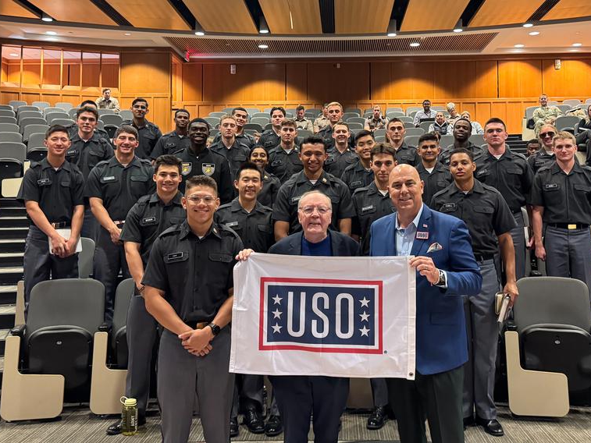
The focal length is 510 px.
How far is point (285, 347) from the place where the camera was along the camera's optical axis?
235cm

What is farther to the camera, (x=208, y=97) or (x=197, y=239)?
(x=208, y=97)

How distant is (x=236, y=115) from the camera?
5969mm

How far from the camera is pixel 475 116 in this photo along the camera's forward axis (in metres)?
15.1

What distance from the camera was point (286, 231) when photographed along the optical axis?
11.2 ft

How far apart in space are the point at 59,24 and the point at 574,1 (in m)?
11.6

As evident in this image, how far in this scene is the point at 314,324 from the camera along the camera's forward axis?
2.34m

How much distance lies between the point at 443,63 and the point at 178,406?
14762mm

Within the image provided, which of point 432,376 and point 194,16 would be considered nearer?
point 432,376

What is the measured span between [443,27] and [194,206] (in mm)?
11461

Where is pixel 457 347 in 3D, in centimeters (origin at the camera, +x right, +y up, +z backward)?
(71, -55, -219)

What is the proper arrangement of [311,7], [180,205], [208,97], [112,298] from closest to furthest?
[180,205] < [112,298] < [311,7] < [208,97]

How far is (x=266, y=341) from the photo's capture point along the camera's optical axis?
93.4 inches

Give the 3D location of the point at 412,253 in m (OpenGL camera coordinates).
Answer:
(0.54, -0.14, -2.29)

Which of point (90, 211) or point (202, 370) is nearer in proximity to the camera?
point (202, 370)

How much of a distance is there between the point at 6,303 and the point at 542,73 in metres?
15.2

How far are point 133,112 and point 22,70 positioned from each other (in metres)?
10.7

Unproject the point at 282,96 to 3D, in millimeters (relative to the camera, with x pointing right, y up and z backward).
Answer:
(-396, 3809, -15396)

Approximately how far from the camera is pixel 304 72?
50.3 feet

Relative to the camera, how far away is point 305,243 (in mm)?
2538

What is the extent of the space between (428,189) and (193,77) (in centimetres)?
1287

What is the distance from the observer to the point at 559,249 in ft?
12.8

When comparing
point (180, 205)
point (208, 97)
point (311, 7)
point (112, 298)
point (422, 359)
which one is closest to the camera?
point (422, 359)
